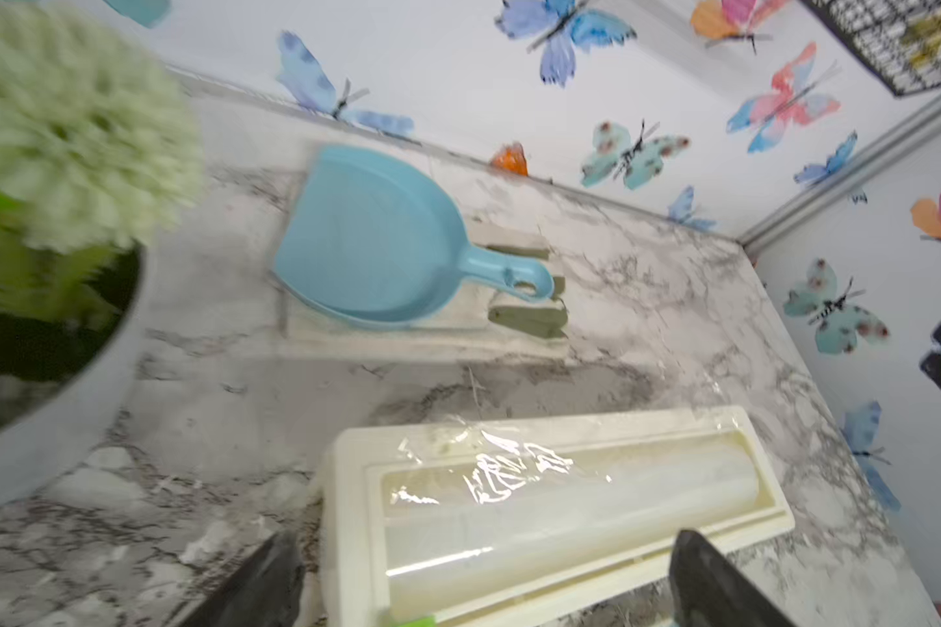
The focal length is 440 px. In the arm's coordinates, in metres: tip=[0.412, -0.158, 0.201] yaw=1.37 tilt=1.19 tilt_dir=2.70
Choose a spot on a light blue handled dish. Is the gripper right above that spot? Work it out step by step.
Light blue handled dish: at (375, 258)
Going straight down, the gripper lands at: (336, 598)
Gap right in the image ≈ 0.004 m
Gap up in the image ≈ 0.212 m
Image right, in the arm's axes = (cos(yaw), sin(yaw)) = (cos(1.37), sin(1.37)) = (0.199, 0.980)
Image up, in the arm's axes = (-sin(yaw), cos(yaw)) = (-0.980, 0.199)
Move = gap right × image right + gap up × image up = 0.004 × (0.199, 0.980) + 0.212 × (-0.980, 0.199) = (-0.207, 0.046) m
New position = tip + move = (0.412, -0.158) + (-0.207, 0.046) = (0.205, -0.112) m
Distance to move = √((-0.207)² + 0.046²) = 0.212 m
Lined up (within 0.02 m)? 0.212 ≥ 0.02, so no
